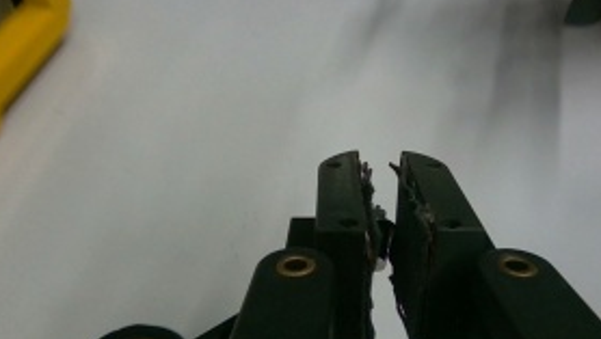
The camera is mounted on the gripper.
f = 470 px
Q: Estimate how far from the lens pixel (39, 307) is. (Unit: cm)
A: ~18.6 centimeters
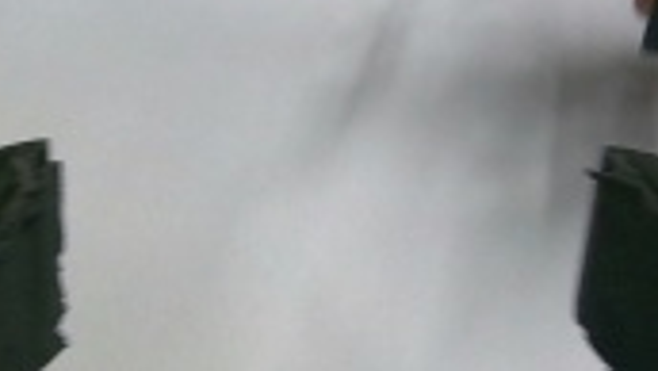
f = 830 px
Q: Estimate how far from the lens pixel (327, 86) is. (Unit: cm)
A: ~34.2 centimeters
